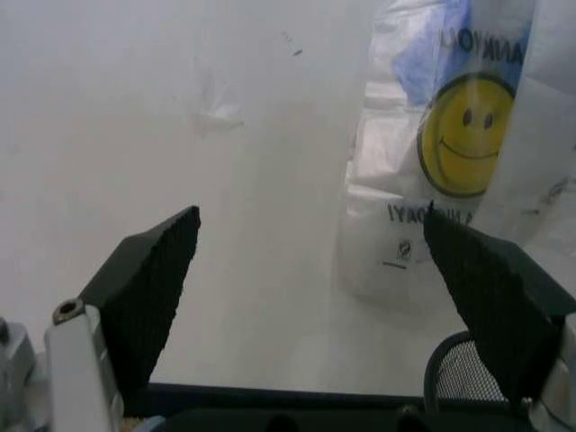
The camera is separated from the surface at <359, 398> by 49.1 centimetres.
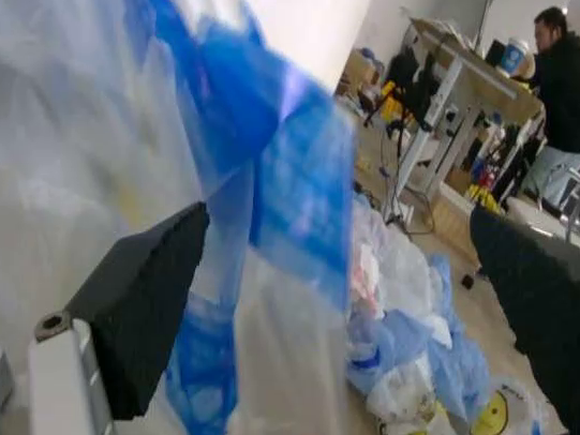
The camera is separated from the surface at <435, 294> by 99.8 centimetres.
